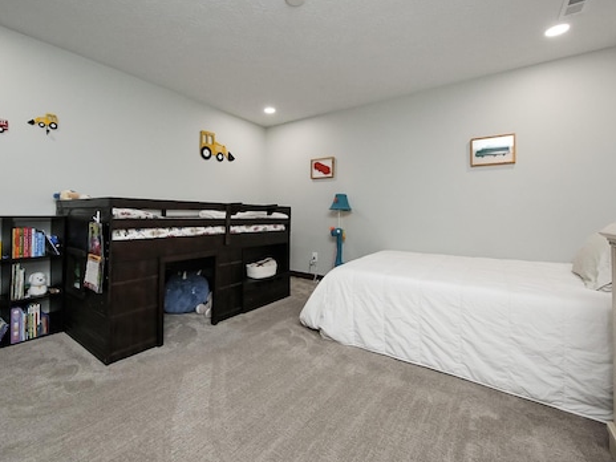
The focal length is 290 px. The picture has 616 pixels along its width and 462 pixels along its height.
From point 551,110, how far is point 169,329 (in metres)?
3.98

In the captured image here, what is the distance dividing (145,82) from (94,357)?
2.74 m

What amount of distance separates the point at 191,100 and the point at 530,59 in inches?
141

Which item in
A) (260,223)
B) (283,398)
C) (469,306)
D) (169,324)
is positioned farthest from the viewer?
(260,223)

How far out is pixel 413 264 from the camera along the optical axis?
8.68ft

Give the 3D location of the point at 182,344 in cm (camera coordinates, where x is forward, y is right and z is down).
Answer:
(218, -97, 85)

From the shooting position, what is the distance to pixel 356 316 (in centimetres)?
227

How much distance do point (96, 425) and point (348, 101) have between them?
3801 mm

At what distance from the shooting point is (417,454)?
4.35 feet

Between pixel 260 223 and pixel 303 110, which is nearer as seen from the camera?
pixel 260 223

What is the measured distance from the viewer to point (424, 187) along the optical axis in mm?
3464

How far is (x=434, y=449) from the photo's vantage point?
1359 millimetres

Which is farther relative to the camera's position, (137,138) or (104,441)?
(137,138)

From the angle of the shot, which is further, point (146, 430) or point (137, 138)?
point (137, 138)

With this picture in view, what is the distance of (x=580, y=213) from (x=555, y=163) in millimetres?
484

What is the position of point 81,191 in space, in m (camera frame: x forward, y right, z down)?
(2.52, -2.16, -0.38)

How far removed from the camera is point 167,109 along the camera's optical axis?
318 centimetres

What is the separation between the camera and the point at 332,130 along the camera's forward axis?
4.05 meters

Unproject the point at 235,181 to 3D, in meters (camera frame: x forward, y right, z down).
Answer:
(4.19, -1.12, -0.77)

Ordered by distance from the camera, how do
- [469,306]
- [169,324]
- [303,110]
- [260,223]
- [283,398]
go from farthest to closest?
[303,110] → [260,223] → [169,324] → [469,306] → [283,398]

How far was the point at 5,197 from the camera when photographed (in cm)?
209

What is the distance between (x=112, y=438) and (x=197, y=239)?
140cm

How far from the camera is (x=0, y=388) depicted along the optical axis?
1.53m
